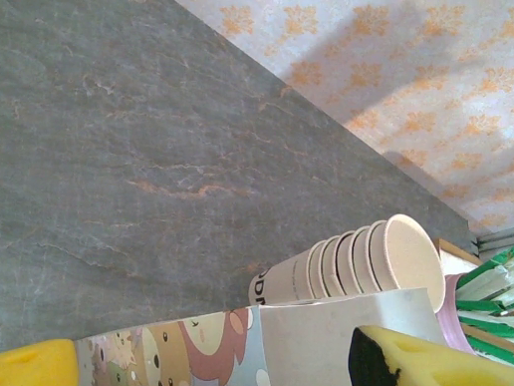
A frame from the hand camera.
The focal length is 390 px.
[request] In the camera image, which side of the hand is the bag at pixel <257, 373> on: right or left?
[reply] right
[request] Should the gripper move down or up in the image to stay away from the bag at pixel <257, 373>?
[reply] up
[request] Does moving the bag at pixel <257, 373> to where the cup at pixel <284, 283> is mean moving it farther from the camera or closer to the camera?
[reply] farther
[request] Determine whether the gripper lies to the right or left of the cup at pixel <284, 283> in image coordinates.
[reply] left
